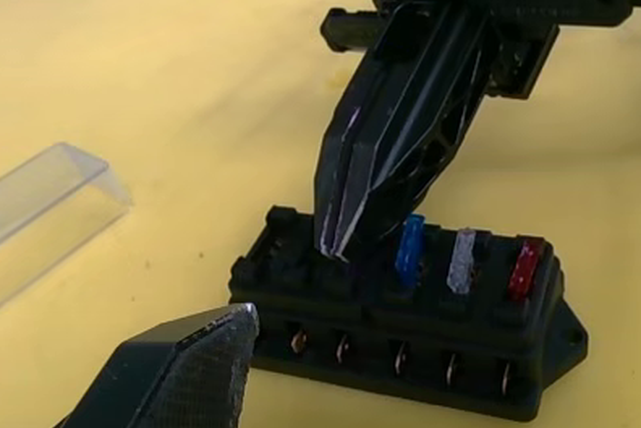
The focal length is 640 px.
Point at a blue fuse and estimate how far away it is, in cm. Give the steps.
Pixel: (410, 247)
Endpoints: (404, 285), (415, 215)
Apparent span = √((415 − 404)² + (285 − 215)²) = 71 px
Actual span ≈ 1.9 cm
Distance = focal length × actual span / apparent span = 640 × 1.9 / 71 = 17.1 cm
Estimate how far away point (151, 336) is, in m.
0.080
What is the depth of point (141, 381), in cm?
6.9
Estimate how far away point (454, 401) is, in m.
0.170
